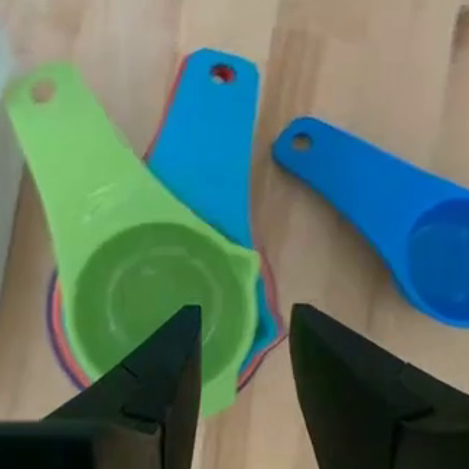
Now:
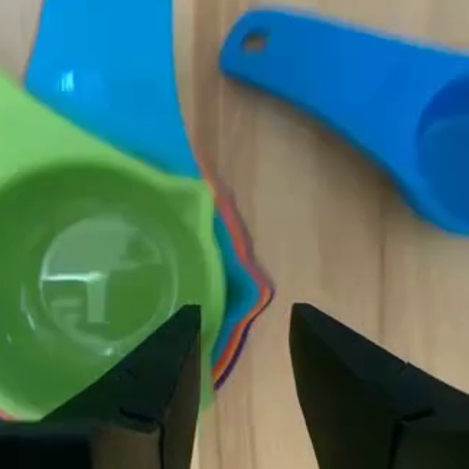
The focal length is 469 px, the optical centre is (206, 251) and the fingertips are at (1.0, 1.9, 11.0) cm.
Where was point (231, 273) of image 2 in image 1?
[261, 317]
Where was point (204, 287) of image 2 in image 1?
[241, 326]
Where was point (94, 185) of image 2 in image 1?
[176, 239]
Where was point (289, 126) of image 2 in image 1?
[316, 211]
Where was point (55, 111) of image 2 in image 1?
[163, 184]
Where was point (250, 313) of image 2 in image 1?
[267, 347]
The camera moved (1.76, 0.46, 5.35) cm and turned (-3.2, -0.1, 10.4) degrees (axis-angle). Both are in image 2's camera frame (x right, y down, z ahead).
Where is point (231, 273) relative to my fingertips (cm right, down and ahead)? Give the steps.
Match in image 1: (261, 317)
Lens distortion: small
Without the rotation = (261, 317) rotated by (3.2, 0.1, -10.4) degrees = (270, 280)
Parallax in x = 270 - 231 = 39 px
Pixels from centre = 270 - 206 = 64 px
Depth = (focal length * move right - pixels from centre * move ahead) / parallax = (469 * 1.76 - 64 * 5.35) / 39 = (825.44 - 342.4) / 39 = 483.04 / 39 = 12.4 cm
Right of the camera = (x - centre x) * depth / focal length = (231 - 206) * 12.4 / 469 = 0.7 cm
Down from the camera = (y - centre y) * depth / focal length = (273 - 251) * 12.4 / 469 = 0.6 cm
Offset = (right, down, depth) - fingertips = (0.7, 0.6, 12.4) - (1.0, 1.9, 11.0) = (-0.3, -1.3, 1.4) cm
Between the fingers? no
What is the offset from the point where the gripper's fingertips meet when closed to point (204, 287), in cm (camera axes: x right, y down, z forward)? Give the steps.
Match in image 1: (241, 326)
Lens distortion: small
Without the rotation = (241, 326) rotated by (3.2, 0.1, -10.4) degrees = (252, 292)
Parallax in x = 252 - 204 = 48 px
Pixels from centre = 252 - 206 = 46 px
Depth = (focal length * move right - pixels from centre * move ahead) / parallax = (469 * 1.76 - 46 * 5.35) / 48 = (825.44 - 246.1) / 48 = 579.34 / 48 = 12.1 cm
Right of the camera = (x - centre x) * depth / focal length = (204 - 206) * 12.1 / 469 = -0.1 cm
Down from the camera = (y - centre y) * depth / focal length = (287 - 251) * 12.1 / 469 = 0.9 cm
Offset = (right, down, depth) - fingertips = (-0.1, 0.9, 12.1) - (1.0, 1.9, 11.0) = (-1.1, -1.0, 1.1) cm
Between the fingers? maybe
